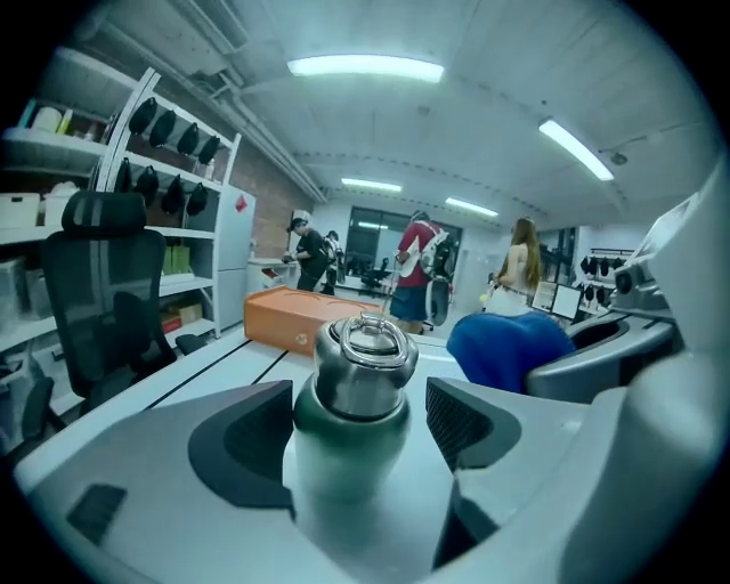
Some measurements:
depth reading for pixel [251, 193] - 2.2 meters
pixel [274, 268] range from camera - 2.6 meters
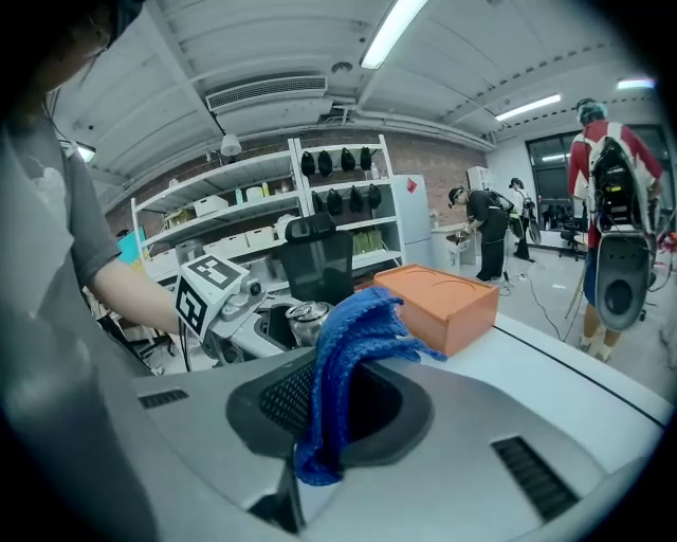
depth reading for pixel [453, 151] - 2.5 meters
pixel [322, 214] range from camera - 1.0 meters
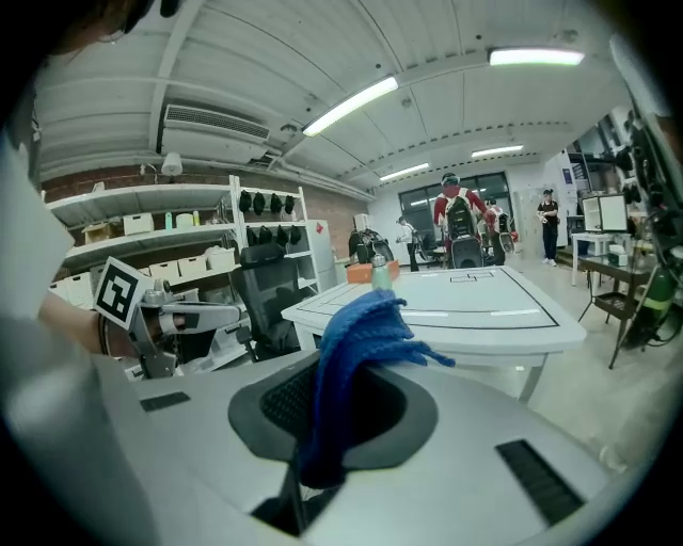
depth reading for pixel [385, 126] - 2.1 meters
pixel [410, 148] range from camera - 2.9 meters
